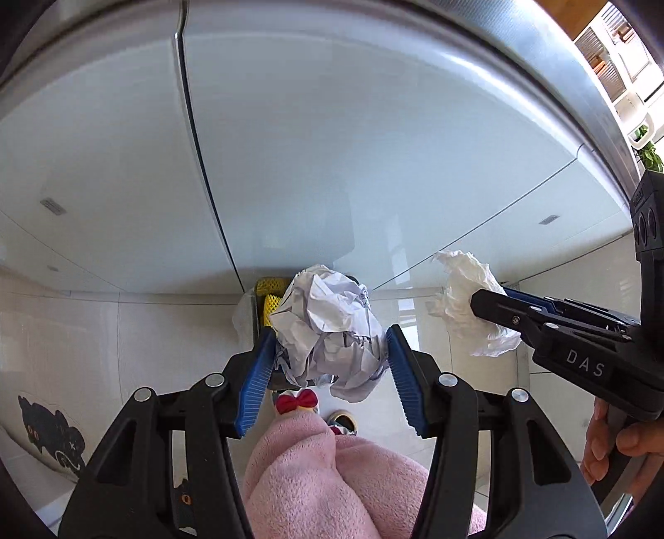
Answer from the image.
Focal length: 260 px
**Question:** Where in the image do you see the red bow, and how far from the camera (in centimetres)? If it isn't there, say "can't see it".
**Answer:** (297, 401), 60cm

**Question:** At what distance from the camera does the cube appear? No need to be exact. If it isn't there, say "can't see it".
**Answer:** can't see it

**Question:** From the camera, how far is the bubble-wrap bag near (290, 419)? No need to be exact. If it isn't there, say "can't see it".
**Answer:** can't see it

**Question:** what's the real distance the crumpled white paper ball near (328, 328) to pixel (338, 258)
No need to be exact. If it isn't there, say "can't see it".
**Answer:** 37cm

